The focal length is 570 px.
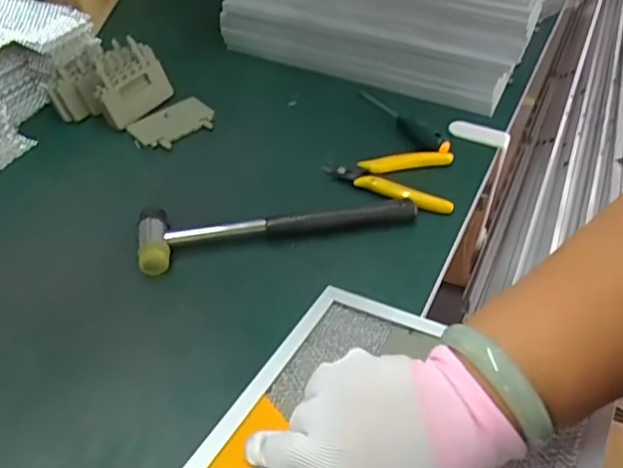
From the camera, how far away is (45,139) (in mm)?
582

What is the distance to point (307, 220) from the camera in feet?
1.56

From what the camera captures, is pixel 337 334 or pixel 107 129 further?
pixel 107 129

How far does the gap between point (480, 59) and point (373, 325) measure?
1.024ft

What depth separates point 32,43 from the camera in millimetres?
563

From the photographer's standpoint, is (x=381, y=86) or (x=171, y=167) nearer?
(x=171, y=167)

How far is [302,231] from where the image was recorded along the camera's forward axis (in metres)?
0.48

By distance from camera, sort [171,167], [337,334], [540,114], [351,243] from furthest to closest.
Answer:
[540,114]
[171,167]
[351,243]
[337,334]

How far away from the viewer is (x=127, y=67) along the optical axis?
1.973 feet

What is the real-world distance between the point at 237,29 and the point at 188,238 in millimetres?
332

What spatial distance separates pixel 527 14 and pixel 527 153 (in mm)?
326

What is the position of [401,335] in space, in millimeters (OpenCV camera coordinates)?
(64, 71, 402)

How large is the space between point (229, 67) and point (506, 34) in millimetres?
360

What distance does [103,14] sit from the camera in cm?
71.8

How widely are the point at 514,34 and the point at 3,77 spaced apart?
509 millimetres

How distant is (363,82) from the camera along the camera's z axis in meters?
0.66

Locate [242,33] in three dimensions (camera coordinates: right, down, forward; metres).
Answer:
(-0.084, -0.243, 0.687)

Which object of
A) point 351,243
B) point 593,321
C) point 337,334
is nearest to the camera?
point 593,321

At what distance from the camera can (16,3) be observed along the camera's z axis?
610 millimetres

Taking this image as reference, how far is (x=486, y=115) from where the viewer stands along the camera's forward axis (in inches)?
24.33

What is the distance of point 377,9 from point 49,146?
0.36 metres

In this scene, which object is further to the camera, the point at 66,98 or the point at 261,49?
the point at 261,49

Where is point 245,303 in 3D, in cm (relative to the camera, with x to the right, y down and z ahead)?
(-5.2, 5.4, 44.6)
